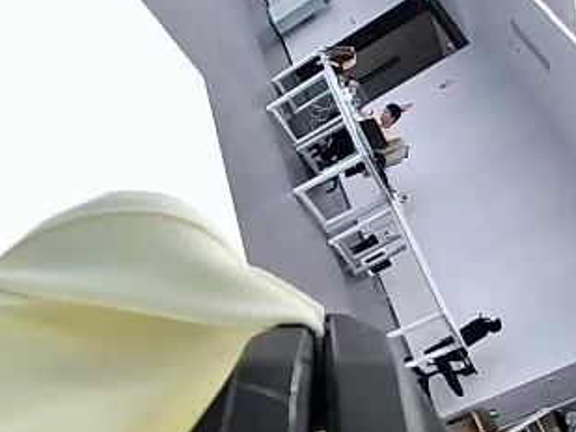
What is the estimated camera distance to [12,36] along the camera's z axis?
483 millimetres

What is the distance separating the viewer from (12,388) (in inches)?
4.96

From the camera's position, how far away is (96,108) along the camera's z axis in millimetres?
549

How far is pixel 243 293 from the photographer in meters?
0.10

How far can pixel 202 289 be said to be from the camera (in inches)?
3.98

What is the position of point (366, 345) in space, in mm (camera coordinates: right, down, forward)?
(11, 19, 81)

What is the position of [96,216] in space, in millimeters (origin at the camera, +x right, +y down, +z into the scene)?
(-40, 1, 122)

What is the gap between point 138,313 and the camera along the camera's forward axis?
0.10m

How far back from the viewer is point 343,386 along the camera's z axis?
6.9 centimetres

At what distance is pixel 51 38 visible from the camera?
1.787 ft

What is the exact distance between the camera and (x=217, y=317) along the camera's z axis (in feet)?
0.33

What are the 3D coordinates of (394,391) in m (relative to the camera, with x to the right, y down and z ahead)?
(0.013, 0.022, 0.067)
